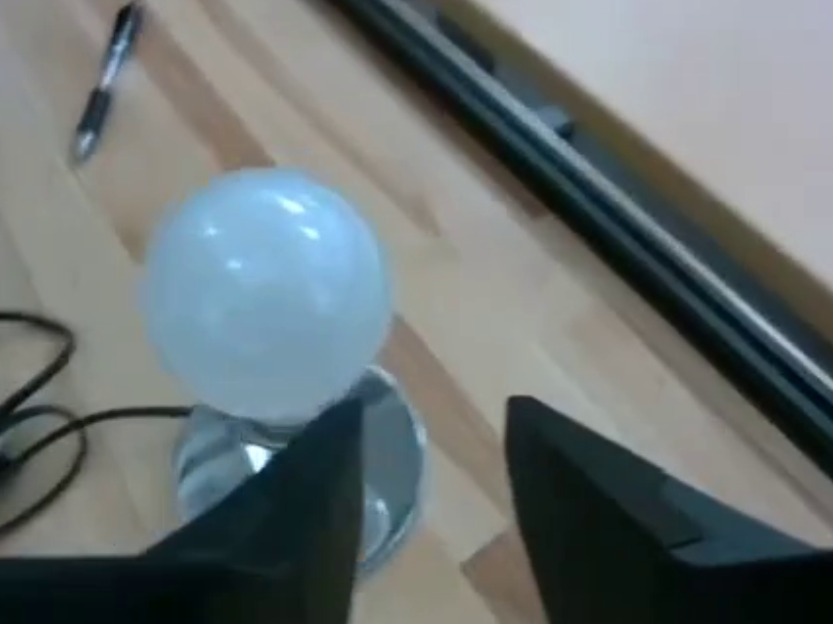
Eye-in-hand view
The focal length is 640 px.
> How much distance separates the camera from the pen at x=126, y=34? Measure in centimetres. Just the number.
40.1
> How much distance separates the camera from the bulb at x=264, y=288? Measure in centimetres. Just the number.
12.7
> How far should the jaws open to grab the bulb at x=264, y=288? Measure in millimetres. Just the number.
54
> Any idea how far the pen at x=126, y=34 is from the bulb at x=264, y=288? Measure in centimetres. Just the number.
35.5
